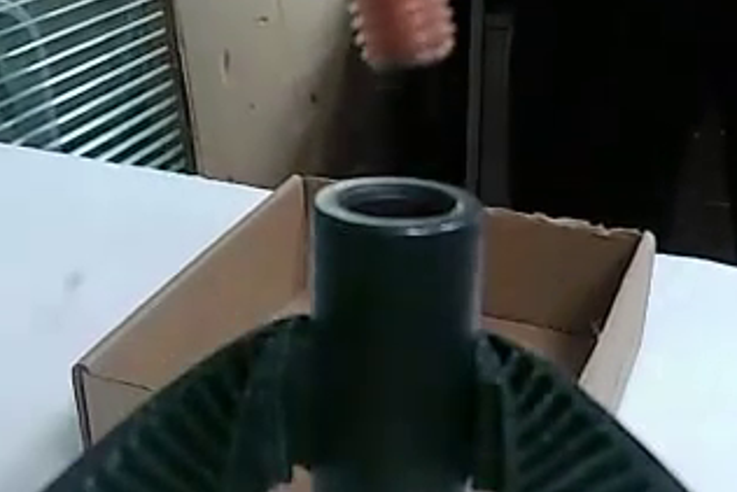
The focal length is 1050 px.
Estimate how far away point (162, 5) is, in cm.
119.3
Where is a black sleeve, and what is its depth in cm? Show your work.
Pixel: (395, 315)
Edge pixels: (317, 351), (473, 357)
Apparent span = sqrt((473 - 317)^2 + (357 - 351)^2) = 156 px
Actual span: about 2.0 cm
Distance from the camera = focal length * actual span / apparent span = 1050 * 2.0 / 156 = 13.5 cm
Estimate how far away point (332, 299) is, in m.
0.130
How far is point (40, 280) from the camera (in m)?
0.478
